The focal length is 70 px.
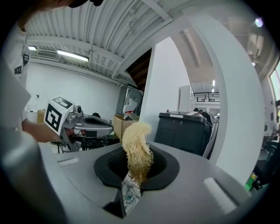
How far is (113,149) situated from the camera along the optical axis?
7.5 cm

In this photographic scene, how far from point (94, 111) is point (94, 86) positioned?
1.224 m

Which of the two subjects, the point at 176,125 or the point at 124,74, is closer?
the point at 176,125

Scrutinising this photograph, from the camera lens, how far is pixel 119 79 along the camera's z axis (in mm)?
2790

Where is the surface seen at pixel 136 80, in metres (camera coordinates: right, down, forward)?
(-0.115, -1.149, 2.490)

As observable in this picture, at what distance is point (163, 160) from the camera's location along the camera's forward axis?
60mm

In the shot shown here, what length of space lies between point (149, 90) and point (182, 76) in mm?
1827

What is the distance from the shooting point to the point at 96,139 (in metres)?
0.710

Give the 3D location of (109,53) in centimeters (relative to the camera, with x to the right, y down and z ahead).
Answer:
(-88.9, -170.1, 152.4)

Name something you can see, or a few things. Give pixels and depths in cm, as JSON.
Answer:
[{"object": "ragged tuft", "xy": [136, 144], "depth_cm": 7.8}]

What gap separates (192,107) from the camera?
1687 mm

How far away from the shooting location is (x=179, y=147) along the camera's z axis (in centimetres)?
52.1

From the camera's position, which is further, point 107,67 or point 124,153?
point 107,67

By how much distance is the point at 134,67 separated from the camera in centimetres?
195.6

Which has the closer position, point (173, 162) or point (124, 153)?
point (173, 162)

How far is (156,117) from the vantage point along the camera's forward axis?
1.032m

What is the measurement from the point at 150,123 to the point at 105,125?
826mm

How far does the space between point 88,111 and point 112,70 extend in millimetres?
2129
